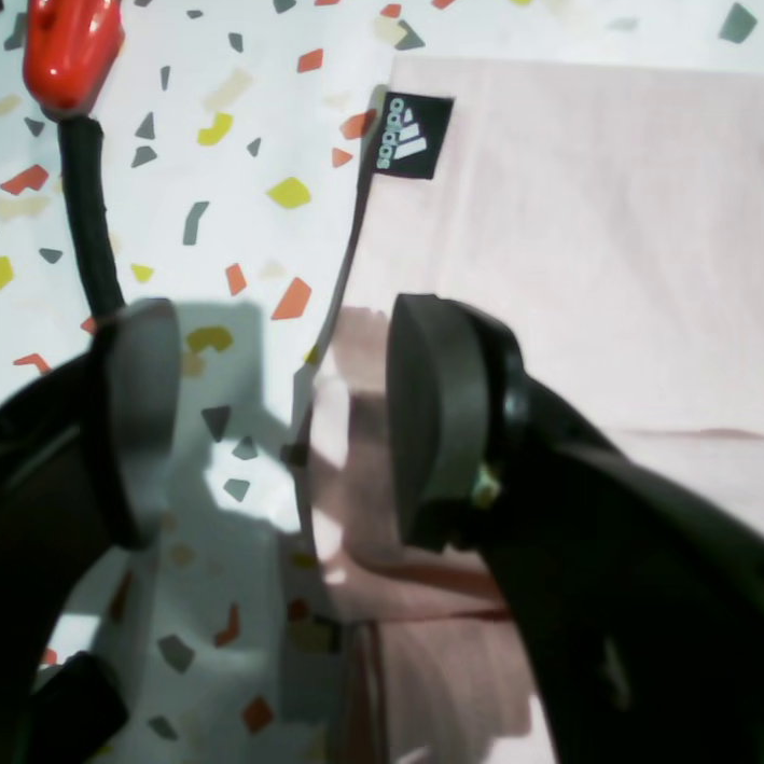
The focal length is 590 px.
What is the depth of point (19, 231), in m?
0.188
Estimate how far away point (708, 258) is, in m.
0.149
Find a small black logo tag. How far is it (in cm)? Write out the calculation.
Position in the image: (413, 113)
Endpoints: (404, 177), (420, 96)
Size in the image = sqrt((420 - 404)**2 + (177 - 96)**2) = 83 px
Real size ~ 2.2 cm
Distance from the camera = focal length * real size / size in the image = 590 * 2.2 / 83 = 15.6 cm
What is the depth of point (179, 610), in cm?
15.8
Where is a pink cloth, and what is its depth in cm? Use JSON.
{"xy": [705, 226], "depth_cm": 15.0}
